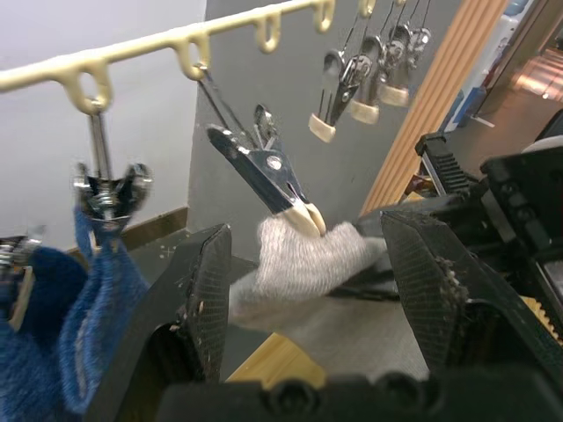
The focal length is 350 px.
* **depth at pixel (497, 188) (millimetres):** 120
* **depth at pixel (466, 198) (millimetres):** 138
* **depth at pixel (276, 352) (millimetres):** 314
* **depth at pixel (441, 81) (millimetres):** 420
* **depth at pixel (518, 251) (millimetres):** 118
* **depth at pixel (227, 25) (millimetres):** 151
